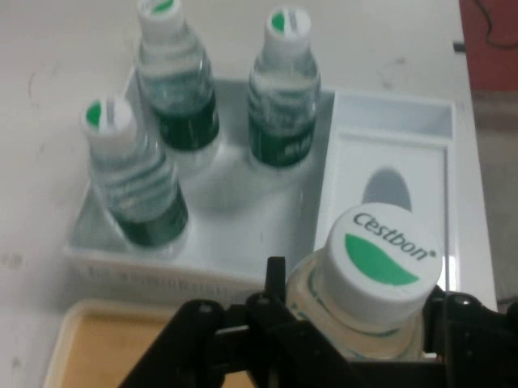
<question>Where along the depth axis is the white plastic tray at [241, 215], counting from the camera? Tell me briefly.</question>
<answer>Approximately 47.9 cm.</answer>
